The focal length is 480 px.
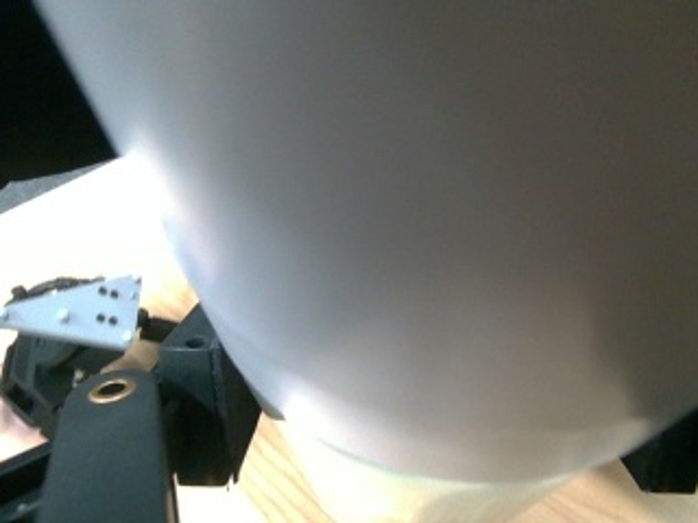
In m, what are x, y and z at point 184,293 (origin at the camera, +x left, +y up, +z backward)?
(0.161, -0.031, -0.476)

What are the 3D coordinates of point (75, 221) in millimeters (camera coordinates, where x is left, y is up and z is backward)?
(307, 45, -550)

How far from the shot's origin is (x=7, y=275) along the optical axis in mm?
448

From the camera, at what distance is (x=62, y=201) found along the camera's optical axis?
0.573m

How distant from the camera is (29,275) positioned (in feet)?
1.613

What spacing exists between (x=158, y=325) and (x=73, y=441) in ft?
1.250

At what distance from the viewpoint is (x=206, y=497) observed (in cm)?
34.2

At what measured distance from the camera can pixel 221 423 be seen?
0.076 m

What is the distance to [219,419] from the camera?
76mm

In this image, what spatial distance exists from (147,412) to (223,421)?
1.5cm

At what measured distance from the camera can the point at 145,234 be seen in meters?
0.537

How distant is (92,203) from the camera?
570 millimetres

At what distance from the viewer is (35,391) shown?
0.301 meters

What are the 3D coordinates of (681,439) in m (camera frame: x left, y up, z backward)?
(-0.052, -0.028, -0.070)
